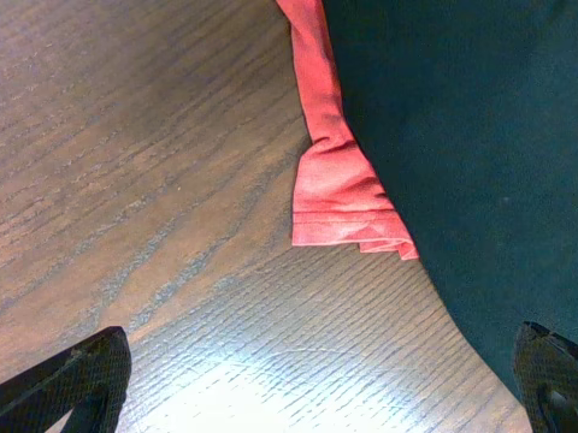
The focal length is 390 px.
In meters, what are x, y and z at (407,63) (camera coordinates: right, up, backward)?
(0.069, 0.089, -0.222)

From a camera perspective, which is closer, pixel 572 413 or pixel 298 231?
pixel 572 413

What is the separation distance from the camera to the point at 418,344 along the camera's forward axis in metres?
0.228

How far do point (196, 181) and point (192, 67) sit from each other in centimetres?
6.3

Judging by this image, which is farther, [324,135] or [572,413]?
[324,135]

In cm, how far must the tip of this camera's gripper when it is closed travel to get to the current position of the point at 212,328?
13.7

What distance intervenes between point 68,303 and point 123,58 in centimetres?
13.5

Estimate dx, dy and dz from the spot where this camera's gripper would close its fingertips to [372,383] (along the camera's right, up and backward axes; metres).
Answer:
(0.042, -0.063, -0.131)

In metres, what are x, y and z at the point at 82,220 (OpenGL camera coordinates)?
(-0.109, -0.002, -0.215)

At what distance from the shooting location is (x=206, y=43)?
0.720 feet

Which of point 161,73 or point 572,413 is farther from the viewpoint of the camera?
point 161,73

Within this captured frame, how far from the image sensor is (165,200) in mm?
218

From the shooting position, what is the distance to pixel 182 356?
0.218 metres

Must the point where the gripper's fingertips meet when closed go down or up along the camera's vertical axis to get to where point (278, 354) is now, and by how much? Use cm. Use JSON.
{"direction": "down", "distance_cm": 4.4}

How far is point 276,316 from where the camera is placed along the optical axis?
0.222 metres

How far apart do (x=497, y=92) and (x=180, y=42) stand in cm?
18.8

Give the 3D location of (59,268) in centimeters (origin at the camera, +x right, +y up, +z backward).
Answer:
(-12.0, -2.8, -21.4)

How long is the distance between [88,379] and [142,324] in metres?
0.138

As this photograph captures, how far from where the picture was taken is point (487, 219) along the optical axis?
22.8 cm

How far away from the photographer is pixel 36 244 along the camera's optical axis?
0.701 feet

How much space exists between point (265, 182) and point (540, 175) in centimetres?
16.9

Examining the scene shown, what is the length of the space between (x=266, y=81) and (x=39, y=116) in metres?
0.121

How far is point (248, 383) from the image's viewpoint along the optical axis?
0.724ft

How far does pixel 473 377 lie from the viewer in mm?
231

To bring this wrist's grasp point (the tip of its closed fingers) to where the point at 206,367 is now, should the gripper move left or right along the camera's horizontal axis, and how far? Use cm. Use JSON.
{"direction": "left", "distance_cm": 5.2}
